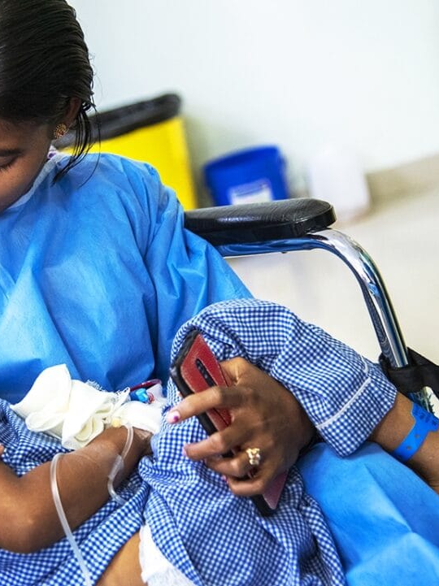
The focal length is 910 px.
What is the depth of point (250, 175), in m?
3.586
